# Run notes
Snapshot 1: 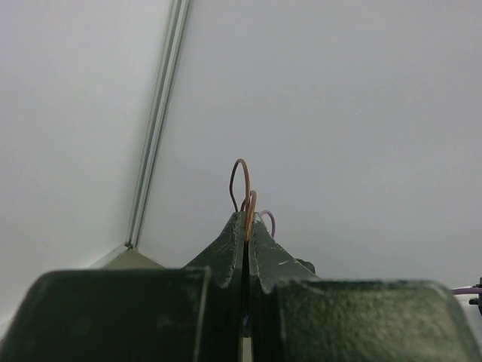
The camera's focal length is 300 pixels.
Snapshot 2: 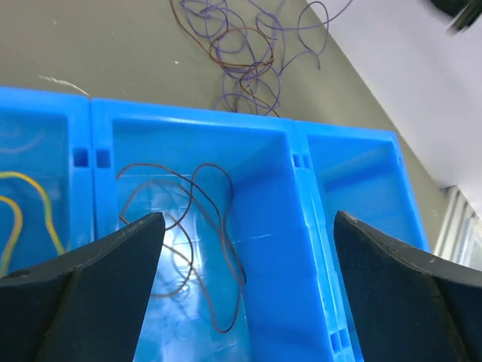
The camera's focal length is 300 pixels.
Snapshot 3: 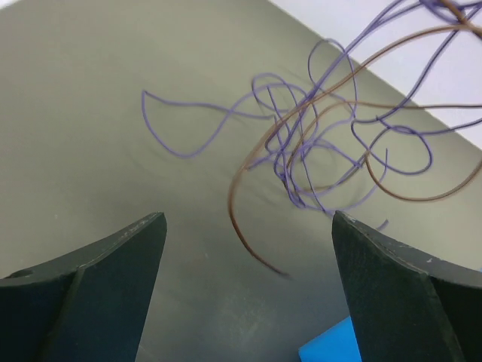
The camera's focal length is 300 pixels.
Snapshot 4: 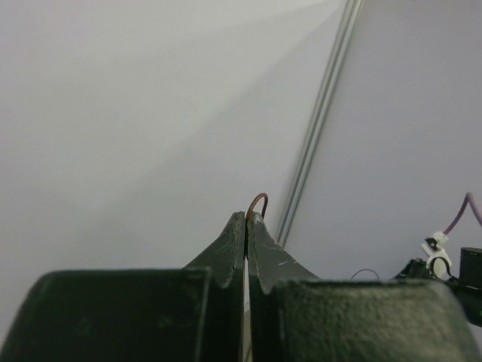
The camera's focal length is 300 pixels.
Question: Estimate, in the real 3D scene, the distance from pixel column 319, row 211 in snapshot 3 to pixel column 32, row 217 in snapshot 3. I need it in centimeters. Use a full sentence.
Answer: The distance from pixel column 319, row 211 in snapshot 3 to pixel column 32, row 217 in snapshot 3 is 23.1 centimetres.

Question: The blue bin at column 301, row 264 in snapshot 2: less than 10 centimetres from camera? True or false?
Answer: False.

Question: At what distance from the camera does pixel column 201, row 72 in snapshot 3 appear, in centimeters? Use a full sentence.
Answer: Measured from the camera, pixel column 201, row 72 in snapshot 3 is 30.2 centimetres away.

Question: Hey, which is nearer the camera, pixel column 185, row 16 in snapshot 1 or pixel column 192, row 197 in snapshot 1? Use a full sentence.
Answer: In the depth comparison of pixel column 185, row 16 in snapshot 1 and pixel column 192, row 197 in snapshot 1, the closer one is pixel column 185, row 16 in snapshot 1.

